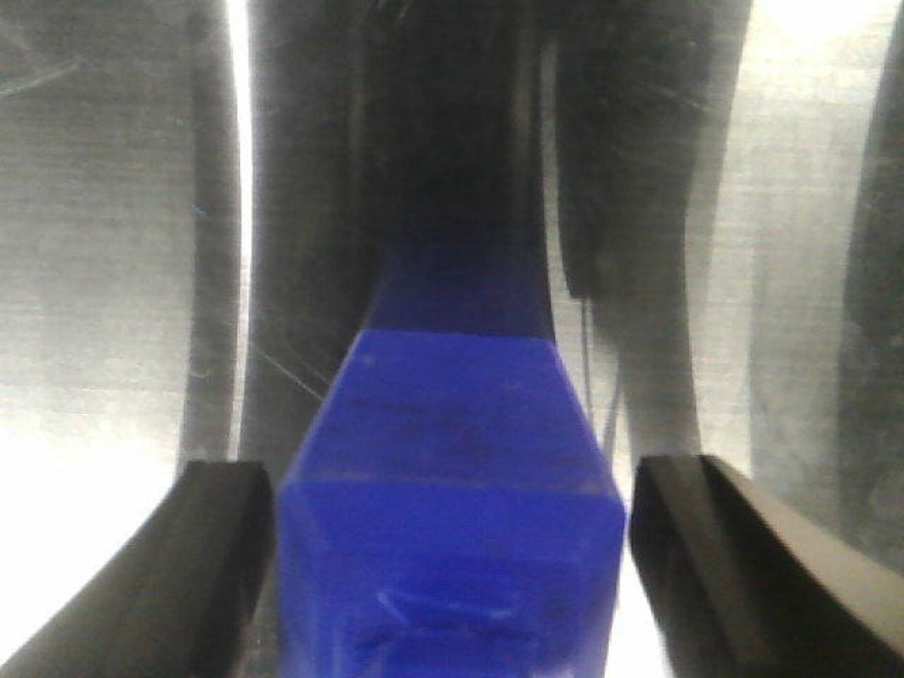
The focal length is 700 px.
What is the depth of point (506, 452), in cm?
9.9
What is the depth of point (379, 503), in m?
0.089
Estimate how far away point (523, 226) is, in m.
0.153
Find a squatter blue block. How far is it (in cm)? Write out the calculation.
Position in the image: (454, 514)
Opposite edges: (280, 503), (620, 503)
Size in the image = 620 - 280 = 340 px
Physical size ≈ 4.4 cm
Distance from the camera = focal length · physical size / size in the image = 700 · 4.4 / 340 = 9.1 cm
